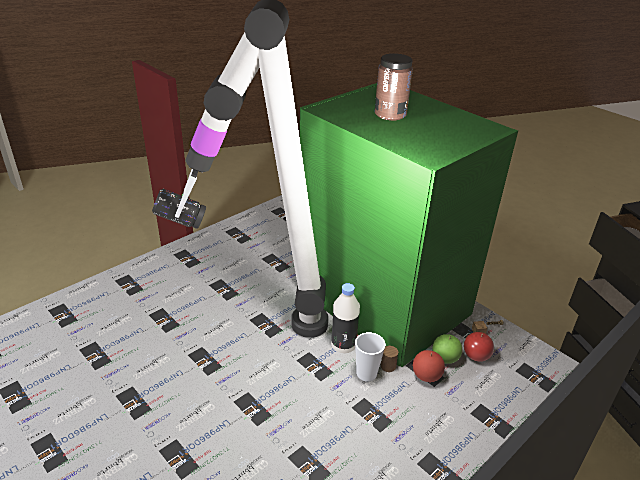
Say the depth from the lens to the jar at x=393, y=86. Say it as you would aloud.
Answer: one hundred twenty-six centimetres
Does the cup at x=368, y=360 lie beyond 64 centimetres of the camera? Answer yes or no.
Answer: yes
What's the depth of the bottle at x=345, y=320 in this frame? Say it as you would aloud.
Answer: one hundred forty-one centimetres
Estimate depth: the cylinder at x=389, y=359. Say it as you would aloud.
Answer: one hundred forty centimetres
